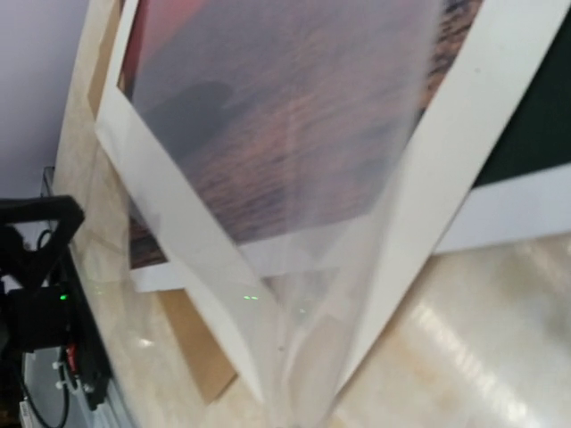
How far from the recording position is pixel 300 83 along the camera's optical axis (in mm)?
175

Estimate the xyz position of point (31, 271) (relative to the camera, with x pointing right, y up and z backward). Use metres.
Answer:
(-0.150, -0.034, -0.253)

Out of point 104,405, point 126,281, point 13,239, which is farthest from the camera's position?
point 104,405

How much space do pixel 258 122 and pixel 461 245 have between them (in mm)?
107

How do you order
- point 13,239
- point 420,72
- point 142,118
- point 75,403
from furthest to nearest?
1. point 75,403
2. point 142,118
3. point 13,239
4. point 420,72

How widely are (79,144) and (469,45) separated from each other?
1.293ft

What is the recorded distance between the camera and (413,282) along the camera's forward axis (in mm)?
141

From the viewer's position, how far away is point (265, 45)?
19.2cm

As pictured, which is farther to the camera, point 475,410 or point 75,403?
point 75,403

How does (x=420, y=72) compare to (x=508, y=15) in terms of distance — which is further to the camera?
(x=420, y=72)

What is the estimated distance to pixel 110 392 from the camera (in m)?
0.375

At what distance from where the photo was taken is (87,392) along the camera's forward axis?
1.276 ft

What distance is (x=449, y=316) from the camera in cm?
13.2

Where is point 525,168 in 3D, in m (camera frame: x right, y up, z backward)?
(0.063, 0.012, -0.109)

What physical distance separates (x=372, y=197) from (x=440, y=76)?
44mm

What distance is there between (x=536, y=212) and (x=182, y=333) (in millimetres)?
202

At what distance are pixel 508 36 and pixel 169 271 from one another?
0.699ft

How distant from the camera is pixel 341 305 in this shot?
160 mm

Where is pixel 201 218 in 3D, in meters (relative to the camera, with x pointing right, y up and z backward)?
(-0.041, -0.002, -0.233)

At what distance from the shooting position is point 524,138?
0.356 ft

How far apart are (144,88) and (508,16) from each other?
238 millimetres

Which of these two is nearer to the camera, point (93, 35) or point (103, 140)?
point (103, 140)

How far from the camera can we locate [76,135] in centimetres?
43.3
